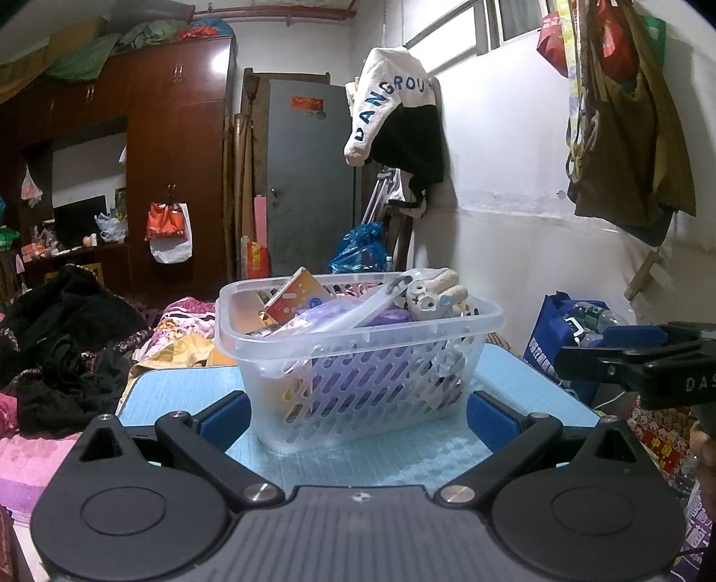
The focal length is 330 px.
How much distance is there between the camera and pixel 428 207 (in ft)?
5.12

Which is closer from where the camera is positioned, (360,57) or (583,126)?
(583,126)

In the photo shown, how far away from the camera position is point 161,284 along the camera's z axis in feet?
7.16

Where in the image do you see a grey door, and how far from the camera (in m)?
[309, 179], 2.563 m

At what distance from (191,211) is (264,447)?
228.6cm

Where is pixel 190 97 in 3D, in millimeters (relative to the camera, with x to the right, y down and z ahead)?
(-1204, -1584, 1780)

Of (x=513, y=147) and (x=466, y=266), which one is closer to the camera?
(x=513, y=147)

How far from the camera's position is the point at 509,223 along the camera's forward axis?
3.429ft

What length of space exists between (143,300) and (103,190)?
3.853ft

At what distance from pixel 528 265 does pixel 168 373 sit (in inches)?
40.48

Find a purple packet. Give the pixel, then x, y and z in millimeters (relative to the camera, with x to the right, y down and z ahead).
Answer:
(331, 314), at (-26, -5, 325)

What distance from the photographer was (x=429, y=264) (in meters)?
1.61

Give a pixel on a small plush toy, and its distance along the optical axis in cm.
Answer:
(436, 293), 35.0 cm

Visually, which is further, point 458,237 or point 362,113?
point 458,237

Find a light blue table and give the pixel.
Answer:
(403,452)

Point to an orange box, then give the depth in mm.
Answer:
(296,298), 386 mm

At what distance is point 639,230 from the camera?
47.7 cm

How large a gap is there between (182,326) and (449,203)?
1224 mm

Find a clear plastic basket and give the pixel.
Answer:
(358,358)

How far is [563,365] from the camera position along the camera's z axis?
159mm

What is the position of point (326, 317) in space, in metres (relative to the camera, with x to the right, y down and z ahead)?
(-0.030, -0.001, 0.318)

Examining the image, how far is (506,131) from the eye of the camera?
96.5cm

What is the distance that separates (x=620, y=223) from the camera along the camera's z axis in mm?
491
